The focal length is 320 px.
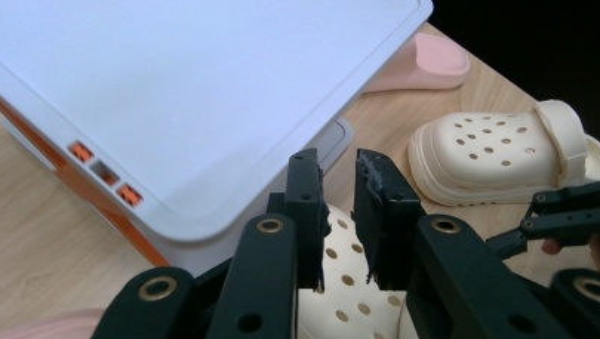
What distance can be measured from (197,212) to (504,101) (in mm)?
507

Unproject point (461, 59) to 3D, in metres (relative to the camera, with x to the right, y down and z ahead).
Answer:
(0.228, -0.155, 0.450)

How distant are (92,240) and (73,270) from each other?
0.083 feet

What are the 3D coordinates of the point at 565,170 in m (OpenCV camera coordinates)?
(0.276, 0.002, 0.327)

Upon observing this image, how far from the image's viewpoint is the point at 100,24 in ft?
0.519

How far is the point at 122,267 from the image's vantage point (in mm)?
261

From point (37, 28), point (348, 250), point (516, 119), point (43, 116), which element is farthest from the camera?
point (516, 119)

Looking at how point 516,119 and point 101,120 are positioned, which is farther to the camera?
point 516,119

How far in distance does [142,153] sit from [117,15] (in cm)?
8.2

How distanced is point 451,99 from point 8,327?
1.701 feet

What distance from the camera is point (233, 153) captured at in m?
0.141

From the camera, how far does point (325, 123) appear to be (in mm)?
157

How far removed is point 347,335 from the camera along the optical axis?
8.50 inches

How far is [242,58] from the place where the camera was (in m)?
0.168

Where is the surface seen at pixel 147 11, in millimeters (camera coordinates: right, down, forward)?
(-80, -83, 169)

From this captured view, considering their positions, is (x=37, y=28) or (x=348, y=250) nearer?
(x=37, y=28)

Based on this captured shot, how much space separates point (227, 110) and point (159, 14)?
7.0 centimetres

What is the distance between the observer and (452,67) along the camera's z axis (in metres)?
0.440

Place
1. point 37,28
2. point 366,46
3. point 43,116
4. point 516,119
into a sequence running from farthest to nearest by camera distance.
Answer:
point 516,119 > point 366,46 > point 37,28 > point 43,116

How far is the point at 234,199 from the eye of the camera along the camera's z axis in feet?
0.423

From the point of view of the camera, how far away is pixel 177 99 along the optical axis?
0.148 meters

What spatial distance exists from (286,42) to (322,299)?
0.169m

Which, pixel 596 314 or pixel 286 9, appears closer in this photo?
pixel 596 314
